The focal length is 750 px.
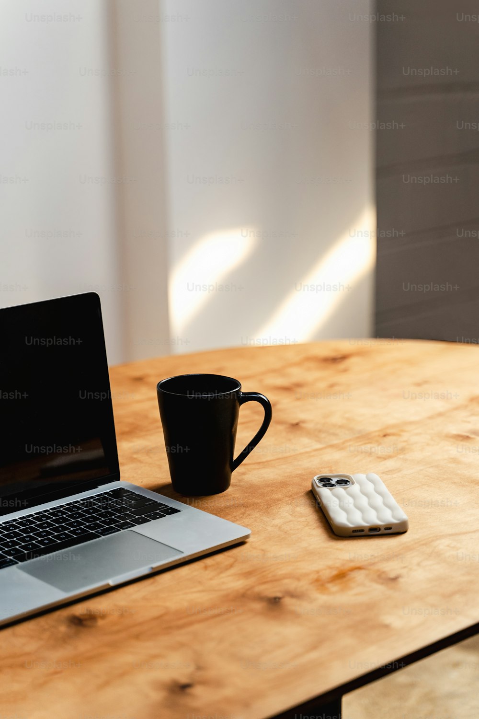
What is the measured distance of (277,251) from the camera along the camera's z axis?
9.56 ft

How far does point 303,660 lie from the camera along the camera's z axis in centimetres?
55

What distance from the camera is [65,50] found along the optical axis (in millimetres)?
2451

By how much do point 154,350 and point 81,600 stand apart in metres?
2.13

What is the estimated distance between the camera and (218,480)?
0.86 metres

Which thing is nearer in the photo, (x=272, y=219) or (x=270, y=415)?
(x=270, y=415)

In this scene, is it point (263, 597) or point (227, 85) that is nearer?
point (263, 597)

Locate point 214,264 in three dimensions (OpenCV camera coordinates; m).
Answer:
(-0.09, -0.35, 2.75)

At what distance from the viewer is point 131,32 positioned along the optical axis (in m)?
2.53

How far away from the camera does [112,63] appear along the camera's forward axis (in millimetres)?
2582

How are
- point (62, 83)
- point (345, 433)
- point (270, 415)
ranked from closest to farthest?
1. point (270, 415)
2. point (345, 433)
3. point (62, 83)

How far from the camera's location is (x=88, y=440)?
2.84 feet

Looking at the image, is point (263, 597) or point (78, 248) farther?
point (78, 248)

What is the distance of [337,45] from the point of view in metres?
2.89

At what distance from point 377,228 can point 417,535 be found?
2.56 m

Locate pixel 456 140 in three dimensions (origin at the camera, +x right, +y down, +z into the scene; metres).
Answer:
(0.81, -0.81, 2.79)

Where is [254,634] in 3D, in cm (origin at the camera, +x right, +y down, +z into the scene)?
(1, 21, 58)

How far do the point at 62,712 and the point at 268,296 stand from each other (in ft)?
8.14

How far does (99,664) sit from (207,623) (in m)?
0.09

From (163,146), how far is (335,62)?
2.76 feet

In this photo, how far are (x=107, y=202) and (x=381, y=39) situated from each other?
1298mm

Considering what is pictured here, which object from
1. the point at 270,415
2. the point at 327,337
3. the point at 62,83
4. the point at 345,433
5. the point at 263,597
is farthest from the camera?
the point at 327,337

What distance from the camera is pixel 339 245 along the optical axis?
3.08 metres
